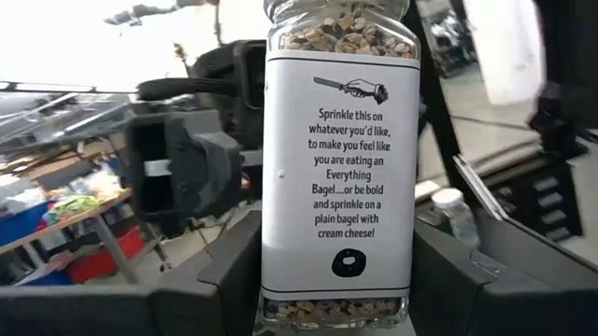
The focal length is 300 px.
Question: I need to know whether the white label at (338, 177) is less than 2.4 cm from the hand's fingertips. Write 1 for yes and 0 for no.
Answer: 0

